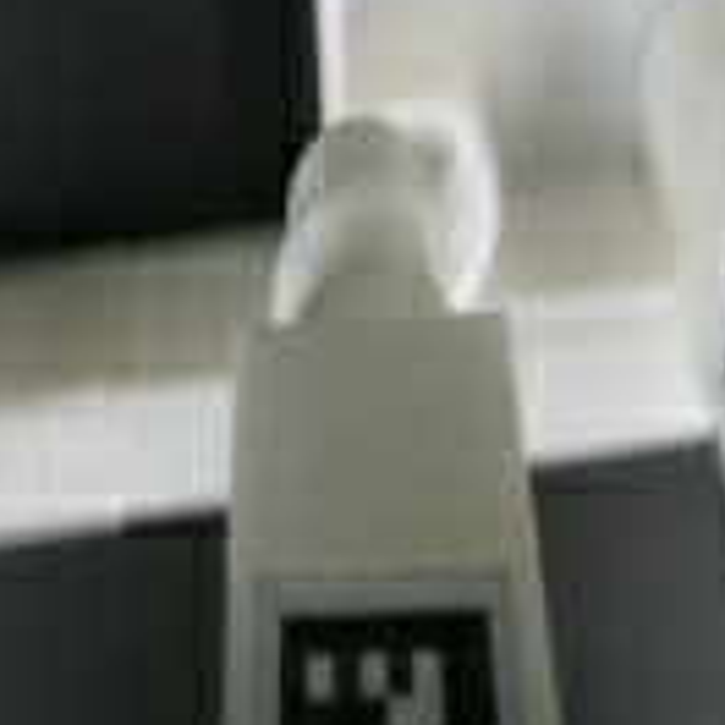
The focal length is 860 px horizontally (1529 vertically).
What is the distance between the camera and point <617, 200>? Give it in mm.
Around 194 millimeters.
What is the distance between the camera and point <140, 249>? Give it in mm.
Around 198 millimeters.
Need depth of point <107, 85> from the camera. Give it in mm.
Around 183 millimeters.
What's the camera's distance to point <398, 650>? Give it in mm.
Around 74 millimeters.
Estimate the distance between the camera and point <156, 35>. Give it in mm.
Around 180 millimeters.
